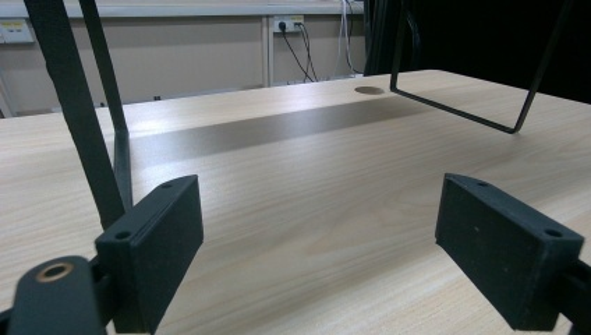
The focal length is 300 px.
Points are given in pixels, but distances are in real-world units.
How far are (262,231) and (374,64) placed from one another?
5.111 ft

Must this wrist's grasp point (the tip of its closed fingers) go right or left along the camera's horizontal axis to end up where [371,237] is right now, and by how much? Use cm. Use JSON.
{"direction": "right", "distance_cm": 2.9}

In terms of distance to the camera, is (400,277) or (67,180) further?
(67,180)

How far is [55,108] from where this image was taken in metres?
1.18

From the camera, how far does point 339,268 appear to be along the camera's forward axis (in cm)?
13.4

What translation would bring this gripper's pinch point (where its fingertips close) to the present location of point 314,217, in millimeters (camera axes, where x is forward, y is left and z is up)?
(52, -1, -19)

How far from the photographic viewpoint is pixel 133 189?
18.5cm

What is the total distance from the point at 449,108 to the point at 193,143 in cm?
27.3

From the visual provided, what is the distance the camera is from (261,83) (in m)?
1.50

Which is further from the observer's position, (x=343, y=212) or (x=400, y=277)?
(x=343, y=212)

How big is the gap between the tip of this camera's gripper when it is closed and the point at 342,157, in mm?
121

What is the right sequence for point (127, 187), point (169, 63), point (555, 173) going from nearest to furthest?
point (127, 187), point (555, 173), point (169, 63)

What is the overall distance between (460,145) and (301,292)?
0.20 meters

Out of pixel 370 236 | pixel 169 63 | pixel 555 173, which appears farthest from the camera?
pixel 169 63

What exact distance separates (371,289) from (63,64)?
0.14 metres

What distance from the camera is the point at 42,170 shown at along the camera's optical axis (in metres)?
0.20

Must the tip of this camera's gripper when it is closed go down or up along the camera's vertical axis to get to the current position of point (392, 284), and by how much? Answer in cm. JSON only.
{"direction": "down", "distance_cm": 4.1}

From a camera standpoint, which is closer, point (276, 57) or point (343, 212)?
point (343, 212)

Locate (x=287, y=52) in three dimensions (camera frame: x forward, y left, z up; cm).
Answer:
(150.8, 3.7, 58.0)

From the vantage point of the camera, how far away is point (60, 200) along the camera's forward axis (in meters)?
0.17

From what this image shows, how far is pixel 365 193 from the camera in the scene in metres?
0.19

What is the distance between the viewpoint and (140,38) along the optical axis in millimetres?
1193

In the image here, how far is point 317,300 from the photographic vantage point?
0.390 ft

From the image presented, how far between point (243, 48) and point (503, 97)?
1.21m

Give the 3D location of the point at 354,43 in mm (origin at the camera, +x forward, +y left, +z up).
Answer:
(1683, -332, 695)

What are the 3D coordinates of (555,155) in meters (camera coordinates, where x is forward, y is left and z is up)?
(0.238, -0.206, 0.010)

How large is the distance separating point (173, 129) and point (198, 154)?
0.201 ft
